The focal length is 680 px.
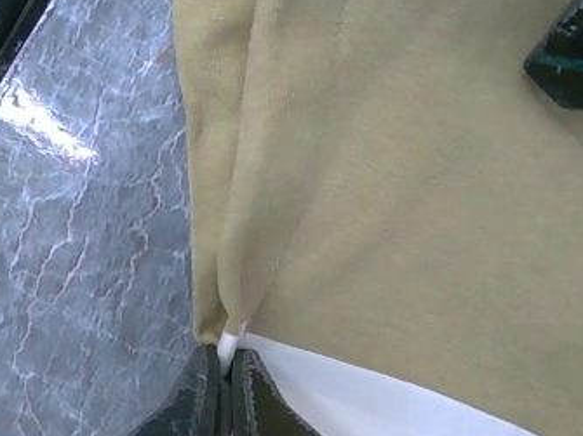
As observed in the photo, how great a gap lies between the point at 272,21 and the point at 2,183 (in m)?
0.063

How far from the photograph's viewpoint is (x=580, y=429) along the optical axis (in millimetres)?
161

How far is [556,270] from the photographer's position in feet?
0.497

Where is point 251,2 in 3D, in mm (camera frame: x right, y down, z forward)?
(-8, -41, 133)

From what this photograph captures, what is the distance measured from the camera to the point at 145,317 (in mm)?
146

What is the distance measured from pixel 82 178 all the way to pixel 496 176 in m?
0.085

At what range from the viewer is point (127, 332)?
14.6 cm

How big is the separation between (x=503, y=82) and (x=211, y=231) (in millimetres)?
66

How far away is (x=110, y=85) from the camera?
0.135 m

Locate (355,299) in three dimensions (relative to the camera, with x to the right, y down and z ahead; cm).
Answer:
(1.4, 1.8, 14.8)

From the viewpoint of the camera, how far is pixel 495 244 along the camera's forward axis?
148 mm

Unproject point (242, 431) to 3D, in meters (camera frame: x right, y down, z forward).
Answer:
(-0.007, 0.031, 0.097)

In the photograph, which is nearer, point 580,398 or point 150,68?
point 150,68

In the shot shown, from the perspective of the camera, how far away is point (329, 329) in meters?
0.149

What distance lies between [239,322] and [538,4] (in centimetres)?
8.7

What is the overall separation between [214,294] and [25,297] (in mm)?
41

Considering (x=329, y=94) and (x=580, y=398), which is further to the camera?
(x=580, y=398)

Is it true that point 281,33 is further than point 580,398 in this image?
No

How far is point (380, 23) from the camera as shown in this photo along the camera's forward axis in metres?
0.137

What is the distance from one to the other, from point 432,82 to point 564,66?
24 mm

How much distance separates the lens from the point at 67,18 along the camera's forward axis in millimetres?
131
